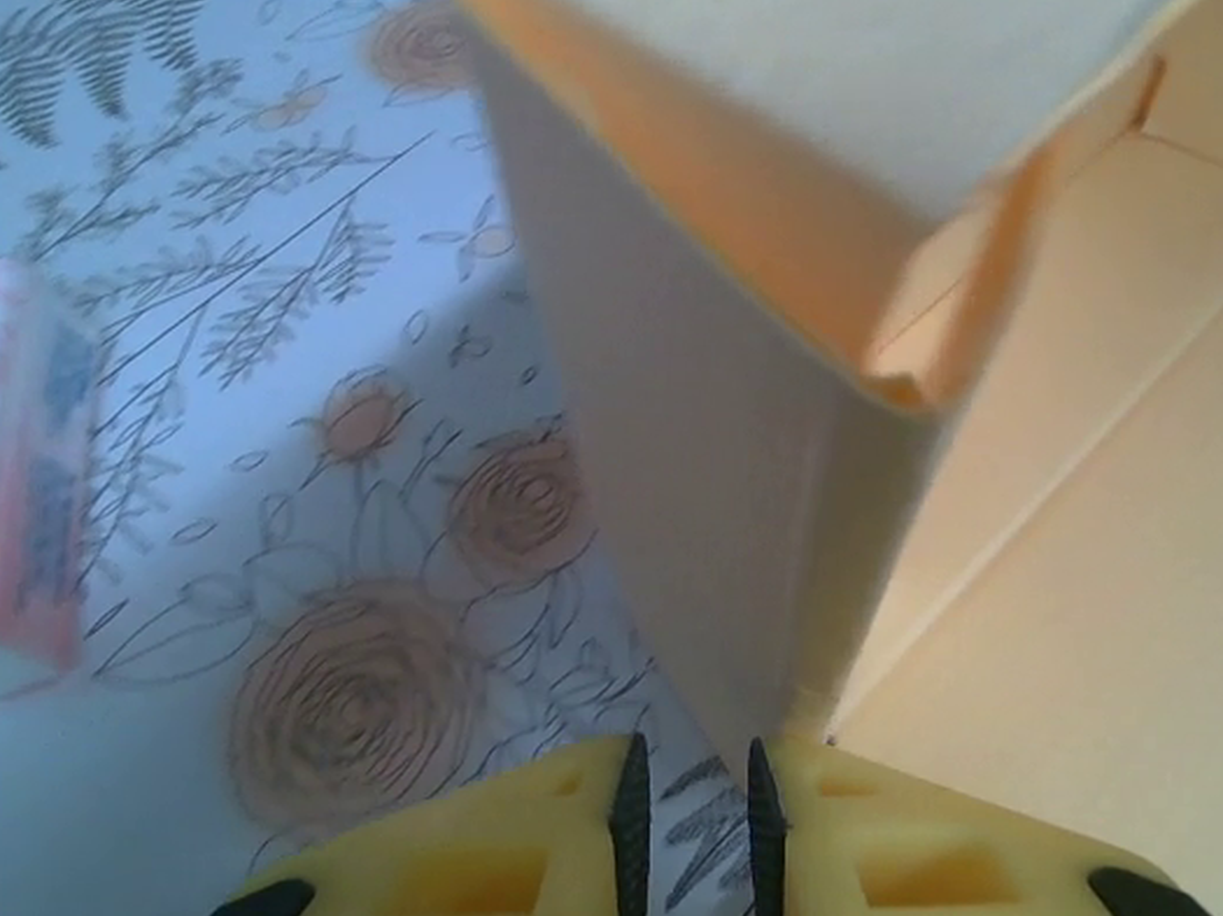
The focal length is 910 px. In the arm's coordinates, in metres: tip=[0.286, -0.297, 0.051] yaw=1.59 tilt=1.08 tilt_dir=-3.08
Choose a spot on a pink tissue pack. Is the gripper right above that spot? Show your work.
Pink tissue pack: at (12, 364)
Going straight down, the gripper lands at: (721, 851)
Error right in the picture: about -0.115 m
Error up in the picture: about 0.073 m
Picture right, in the arm's axes = (cos(yaw), sin(yaw)) = (cos(1.59), sin(1.59)) = (-0.019, 1.000)
Picture up, in the arm's axes = (-sin(yaw), cos(yaw)) = (-1.000, -0.019)
Move = error right * picture right + error up * picture up = -0.115 * (-0.019, 1.000) + 0.073 * (-1.000, -0.019) = (-0.071, -0.116) m
Target = tip + move = (0.286, -0.297) + (-0.071, -0.116) = (0.215, -0.413) m
Length of the move = sqrt((-0.071)^2 + (-0.116)^2) = 0.136 m
Lined up (within 0.02 m)? 0.136 >= 0.02, so no
